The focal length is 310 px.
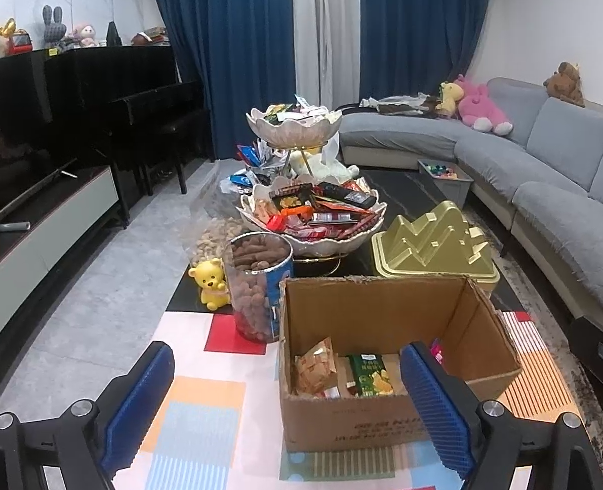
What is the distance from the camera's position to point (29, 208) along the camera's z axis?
1.02 meters

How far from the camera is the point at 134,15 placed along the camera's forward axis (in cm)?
189.0

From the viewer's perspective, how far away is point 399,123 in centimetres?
182.2

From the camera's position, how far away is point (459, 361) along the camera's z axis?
0.35m

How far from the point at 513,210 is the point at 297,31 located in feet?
6.72

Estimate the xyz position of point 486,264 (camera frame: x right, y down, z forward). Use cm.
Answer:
(28.4, 2.7, 41.6)

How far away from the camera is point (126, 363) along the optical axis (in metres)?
0.86

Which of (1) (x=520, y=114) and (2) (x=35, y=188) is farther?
(1) (x=520, y=114)

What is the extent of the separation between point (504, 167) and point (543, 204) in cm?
38.5

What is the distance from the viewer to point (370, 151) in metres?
1.86

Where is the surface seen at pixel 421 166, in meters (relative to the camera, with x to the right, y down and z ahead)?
(0.739, -0.488, 1.776)

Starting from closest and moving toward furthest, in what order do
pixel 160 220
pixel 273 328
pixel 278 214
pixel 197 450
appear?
1. pixel 197 450
2. pixel 273 328
3. pixel 278 214
4. pixel 160 220

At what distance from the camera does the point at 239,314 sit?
1.434 ft

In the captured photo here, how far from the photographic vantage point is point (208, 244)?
53.4 centimetres

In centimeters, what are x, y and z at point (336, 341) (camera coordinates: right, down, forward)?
(4.7, 12.8, 39.9)

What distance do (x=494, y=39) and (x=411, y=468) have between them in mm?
3252

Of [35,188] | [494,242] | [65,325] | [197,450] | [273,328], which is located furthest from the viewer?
[494,242]

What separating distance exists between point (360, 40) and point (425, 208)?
2081mm

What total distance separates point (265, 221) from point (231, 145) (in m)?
2.21

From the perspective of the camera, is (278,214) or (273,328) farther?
(278,214)

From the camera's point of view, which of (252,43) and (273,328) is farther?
(252,43)

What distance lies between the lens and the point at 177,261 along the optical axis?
1.34 metres

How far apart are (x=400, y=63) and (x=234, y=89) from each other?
141.6 centimetres
